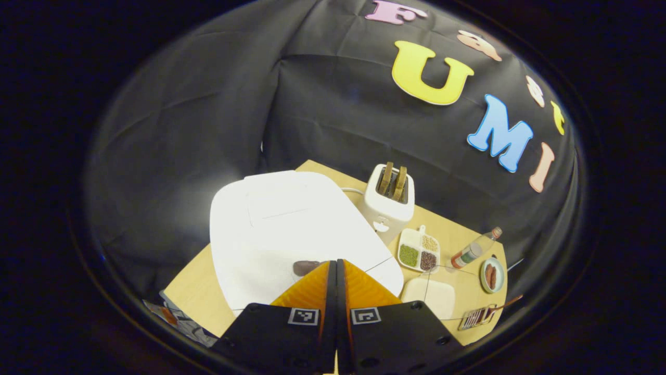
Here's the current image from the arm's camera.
Operator: Would pixel (346, 310) be more than 11 cm from the camera in this shot? (Y/N)
Robot: N.
Operator: How far off is pixel (254, 184) from whoever took this picture in cm? Tell me briefly.
Robot: Pixel (254, 184) lies at roughly 29.8 cm from the camera.
Operator: Which is more close to camera, pixel (406, 99) or pixel (452, 281)? Tell me briefly.
Robot: Checking pixel (406, 99) against pixel (452, 281), the one with less depth is pixel (452, 281).
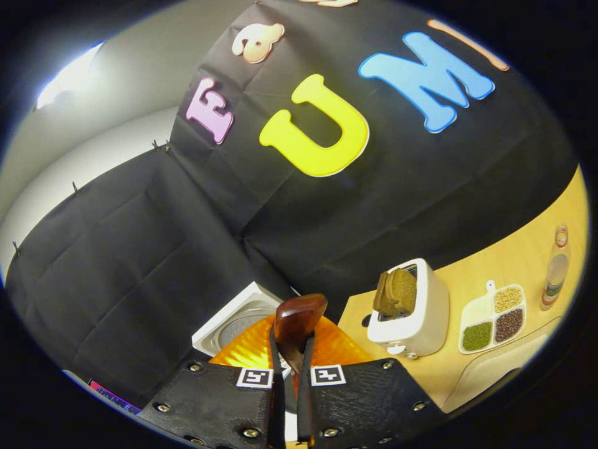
Operator: Would pixel (152, 287) be more than 200 cm from the camera in this shot? (Y/N)
Robot: N.
Operator: How far off is pixel (438, 265) from whoever took this picture in cm? Tell me briefly.
Robot: Pixel (438, 265) lies at roughly 56.3 cm from the camera.
Operator: Which is more close to camera, pixel (403, 91) or pixel (192, 173)? Tell me briefly.
Robot: Checking pixel (403, 91) against pixel (192, 173), the one with less depth is pixel (403, 91).
